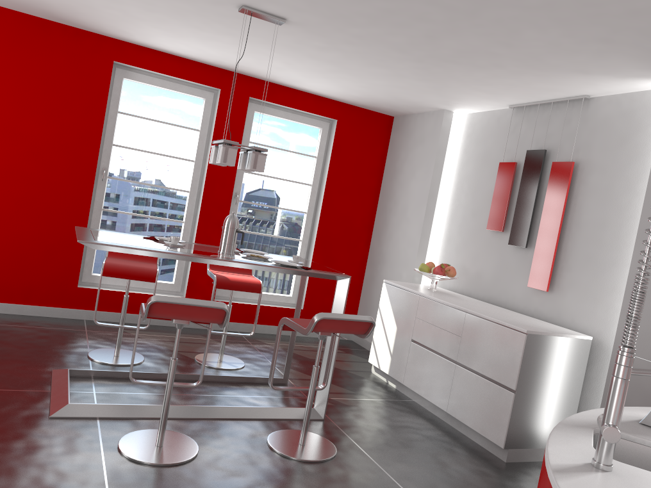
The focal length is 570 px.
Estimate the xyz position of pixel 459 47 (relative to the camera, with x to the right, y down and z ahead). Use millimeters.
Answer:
(867, -1279, 3687)

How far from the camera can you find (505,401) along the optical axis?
3707mm

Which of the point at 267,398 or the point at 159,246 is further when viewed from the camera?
the point at 267,398

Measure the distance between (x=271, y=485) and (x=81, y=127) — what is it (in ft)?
12.3

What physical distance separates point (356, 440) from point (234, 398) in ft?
3.04

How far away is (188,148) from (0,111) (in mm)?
1632

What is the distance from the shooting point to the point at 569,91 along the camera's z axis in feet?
13.9

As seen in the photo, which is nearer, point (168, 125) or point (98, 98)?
point (98, 98)

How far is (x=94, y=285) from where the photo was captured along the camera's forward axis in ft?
17.9

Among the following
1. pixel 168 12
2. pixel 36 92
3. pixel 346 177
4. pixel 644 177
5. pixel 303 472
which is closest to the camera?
pixel 303 472

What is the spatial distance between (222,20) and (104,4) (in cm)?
91

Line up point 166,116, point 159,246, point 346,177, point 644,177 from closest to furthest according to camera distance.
point 159,246
point 644,177
point 166,116
point 346,177

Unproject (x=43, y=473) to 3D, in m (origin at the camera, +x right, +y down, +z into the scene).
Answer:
(-1.27, 1.04, 2.57)

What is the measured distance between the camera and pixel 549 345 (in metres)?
3.73

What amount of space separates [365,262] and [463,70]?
2830 millimetres

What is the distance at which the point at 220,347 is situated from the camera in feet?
15.6

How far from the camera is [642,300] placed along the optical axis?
1393 millimetres

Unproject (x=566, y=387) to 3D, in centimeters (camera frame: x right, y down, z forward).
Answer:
(163, 97, 385)

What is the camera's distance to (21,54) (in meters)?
4.85

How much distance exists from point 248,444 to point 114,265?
5.72 feet

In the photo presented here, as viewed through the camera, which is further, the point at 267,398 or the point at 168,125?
the point at 168,125

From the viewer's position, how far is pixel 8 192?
16.2ft

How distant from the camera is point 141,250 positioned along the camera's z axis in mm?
3223
